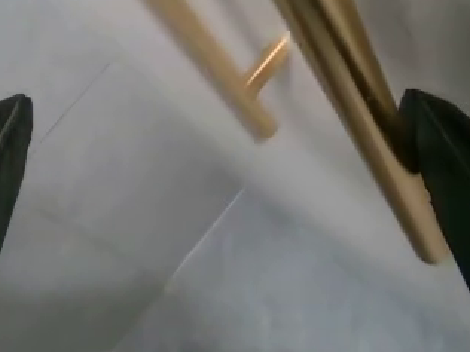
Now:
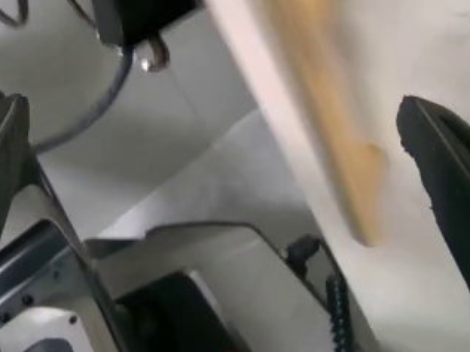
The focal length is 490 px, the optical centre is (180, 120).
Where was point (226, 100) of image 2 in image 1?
[170, 234]
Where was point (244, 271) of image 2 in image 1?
out of view
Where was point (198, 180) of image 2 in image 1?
[154, 335]
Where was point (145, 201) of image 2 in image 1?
out of view
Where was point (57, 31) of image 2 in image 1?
out of view
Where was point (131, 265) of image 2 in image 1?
out of view
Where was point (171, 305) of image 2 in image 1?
out of view
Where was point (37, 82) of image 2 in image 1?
out of view
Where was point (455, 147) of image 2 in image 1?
on the gripper
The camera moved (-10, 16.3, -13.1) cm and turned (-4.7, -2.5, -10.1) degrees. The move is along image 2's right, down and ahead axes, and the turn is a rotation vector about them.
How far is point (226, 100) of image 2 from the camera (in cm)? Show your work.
In image 1: (170, 234)
Lens distortion: small
Corrected for the turn = (170, 234) rotated by (4.7, 2.5, 10.1) degrees = (175, 191)
Parallax in y = 191 - 100 = 91 px
Pixels from centre = 191 - 120 = 71 px
Depth = (focal length × move down - pixels from centre × move ahead) / parallax = (490 × 16.3 - 71 × (-13.1)) / 91 = (7987 - (-930.1)) / 91 = 8917.1 / 91 = 98.0 cm
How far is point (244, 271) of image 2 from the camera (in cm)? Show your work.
In image 1: out of view, so can't triangulate
Depth by eye ≈ 57.5 cm
